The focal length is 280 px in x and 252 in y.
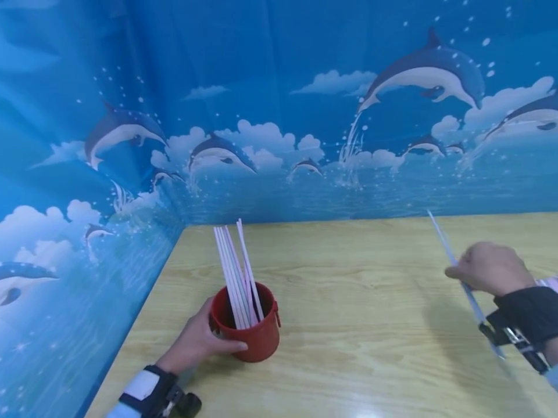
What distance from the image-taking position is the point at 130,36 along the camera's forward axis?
432 millimetres

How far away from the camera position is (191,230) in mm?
716

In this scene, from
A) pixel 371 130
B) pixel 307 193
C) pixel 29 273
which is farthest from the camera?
pixel 307 193

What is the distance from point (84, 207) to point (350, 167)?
53.0 cm

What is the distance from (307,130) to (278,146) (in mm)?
67

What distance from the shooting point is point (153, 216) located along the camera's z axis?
0.642 meters

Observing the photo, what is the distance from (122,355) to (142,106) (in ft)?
1.701

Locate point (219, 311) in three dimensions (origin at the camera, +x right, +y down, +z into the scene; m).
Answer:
(-0.096, 0.184, 0.437)

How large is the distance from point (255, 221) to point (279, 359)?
0.392 m

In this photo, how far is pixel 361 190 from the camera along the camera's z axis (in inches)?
26.07

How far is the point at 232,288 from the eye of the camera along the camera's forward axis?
441mm

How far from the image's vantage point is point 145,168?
580 mm

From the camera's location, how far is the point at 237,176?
64.1cm

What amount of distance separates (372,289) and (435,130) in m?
0.349

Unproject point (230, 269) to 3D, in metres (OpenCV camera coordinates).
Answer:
(-0.080, 0.110, 0.445)

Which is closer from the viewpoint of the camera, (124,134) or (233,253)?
(233,253)

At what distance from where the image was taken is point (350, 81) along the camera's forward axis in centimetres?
47.8

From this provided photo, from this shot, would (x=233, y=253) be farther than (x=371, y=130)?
No

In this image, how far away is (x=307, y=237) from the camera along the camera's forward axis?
701mm

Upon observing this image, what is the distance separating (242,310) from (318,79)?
442 millimetres

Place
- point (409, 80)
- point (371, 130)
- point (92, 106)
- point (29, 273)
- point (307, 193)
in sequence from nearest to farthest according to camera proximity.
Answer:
point (29, 273) < point (92, 106) < point (409, 80) < point (371, 130) < point (307, 193)

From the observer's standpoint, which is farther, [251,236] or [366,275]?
[251,236]

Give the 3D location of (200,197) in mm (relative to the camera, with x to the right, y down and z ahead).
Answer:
(-202, -32, 693)
